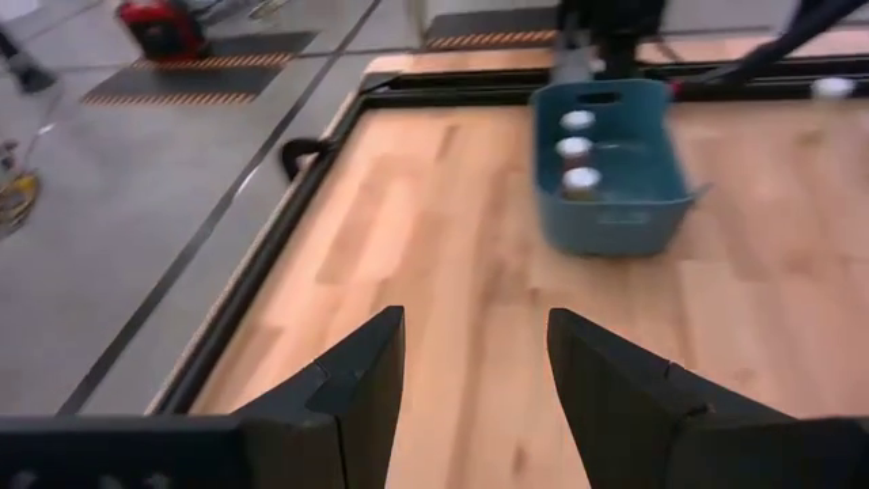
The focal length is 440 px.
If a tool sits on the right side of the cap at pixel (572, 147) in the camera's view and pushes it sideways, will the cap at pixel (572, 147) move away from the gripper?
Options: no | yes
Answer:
no
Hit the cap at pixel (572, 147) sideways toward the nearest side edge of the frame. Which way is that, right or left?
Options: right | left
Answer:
right
